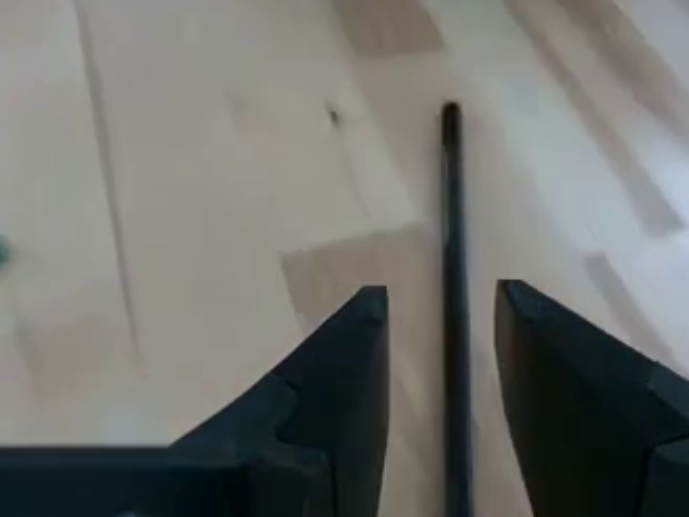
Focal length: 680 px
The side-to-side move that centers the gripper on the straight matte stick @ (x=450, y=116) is 1.6 centimeters to the right.
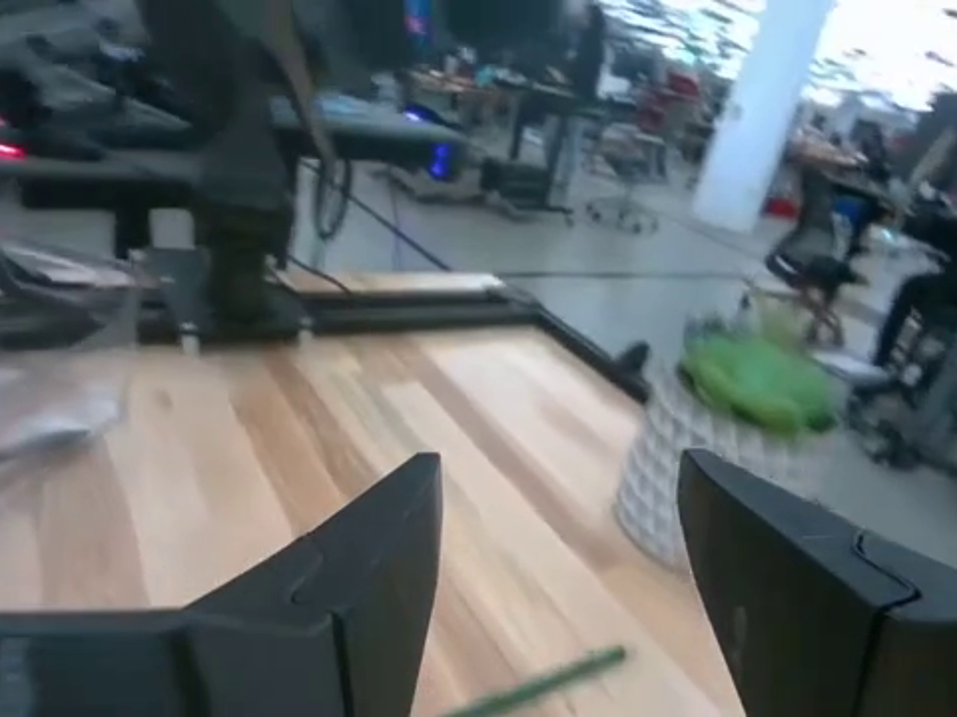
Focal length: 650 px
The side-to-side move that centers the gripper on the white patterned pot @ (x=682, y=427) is 11.3 centimeters to the right.
